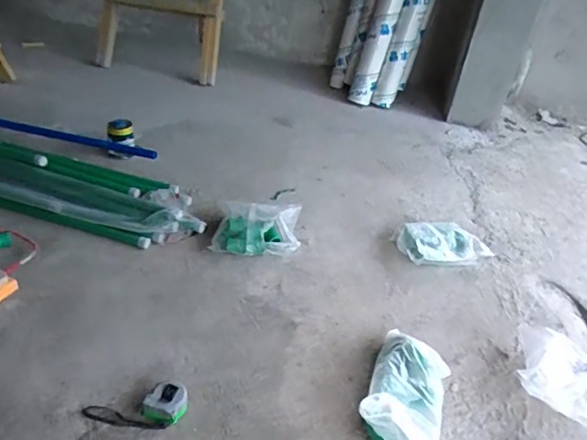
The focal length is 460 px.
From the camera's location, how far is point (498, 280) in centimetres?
115.5

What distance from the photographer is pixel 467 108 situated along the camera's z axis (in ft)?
6.32

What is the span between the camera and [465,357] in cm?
93.9

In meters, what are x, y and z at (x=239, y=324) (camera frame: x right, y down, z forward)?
(-0.113, 0.220, 0.955)

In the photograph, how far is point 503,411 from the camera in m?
0.85

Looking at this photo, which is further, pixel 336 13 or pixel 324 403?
pixel 336 13

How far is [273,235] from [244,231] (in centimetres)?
7.4

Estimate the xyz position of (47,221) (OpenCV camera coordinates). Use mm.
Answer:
(-642, 4, 1190)

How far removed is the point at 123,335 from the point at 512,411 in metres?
0.76

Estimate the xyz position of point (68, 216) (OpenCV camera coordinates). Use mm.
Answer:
(-579, -9, 1172)

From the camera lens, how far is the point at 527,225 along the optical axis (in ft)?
4.52

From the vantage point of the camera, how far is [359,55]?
2054 millimetres

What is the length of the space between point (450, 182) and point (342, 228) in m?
0.49

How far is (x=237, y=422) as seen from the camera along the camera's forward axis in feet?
2.58

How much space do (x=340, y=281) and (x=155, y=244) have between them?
1.563ft

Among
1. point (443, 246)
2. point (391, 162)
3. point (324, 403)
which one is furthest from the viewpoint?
point (391, 162)

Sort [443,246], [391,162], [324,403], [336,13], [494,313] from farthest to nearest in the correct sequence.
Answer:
[336,13] > [391,162] > [443,246] > [494,313] > [324,403]

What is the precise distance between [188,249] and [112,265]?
185 mm

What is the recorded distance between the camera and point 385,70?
1.96 meters

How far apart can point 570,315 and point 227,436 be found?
0.85 m

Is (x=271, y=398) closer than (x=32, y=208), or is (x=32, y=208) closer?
(x=271, y=398)

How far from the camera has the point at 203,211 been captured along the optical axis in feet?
4.25

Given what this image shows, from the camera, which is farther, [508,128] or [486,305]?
[508,128]
